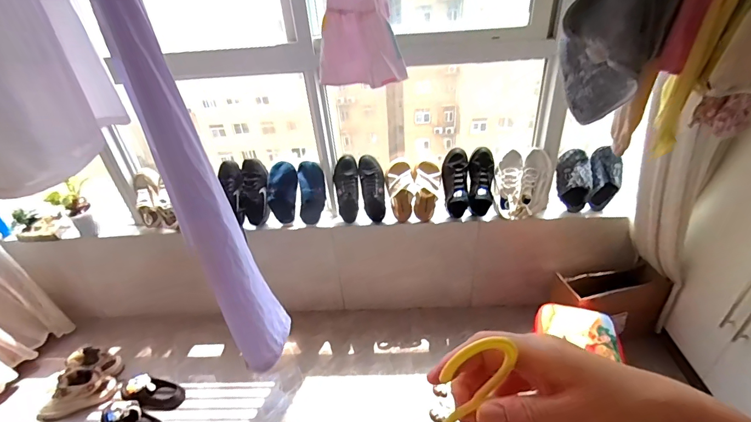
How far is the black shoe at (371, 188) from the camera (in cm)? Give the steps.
Edges: (367, 154), (379, 222)
Actual size across the line of sight ≈ 27.4 cm
Apparent size = √((379 − 367)² + (222 − 154)²) = 69 px
Focal length ≈ 390 px
Depth = focal length × actual size / apparent size = 390 × 27.4 / 69 = 154.9 cm
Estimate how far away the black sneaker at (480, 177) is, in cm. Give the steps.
Edges: (481, 146), (481, 216)
Actual size across the line of sight ≈ 27.2 cm
Apparent size = 216 − 146 = 70 px
Depth = focal length × actual size / apparent size = 390 × 27.2 / 70 = 151.5 cm
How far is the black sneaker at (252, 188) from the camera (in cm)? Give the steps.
Edges: (252, 158), (255, 226)
Actual size across the line of sight ≈ 27.2 cm
Apparent size = √((255 − 252)² + (226 − 158)²) = 68 px
Depth = focal length × actual size / apparent size = 390 × 27.2 / 68 = 156.0 cm
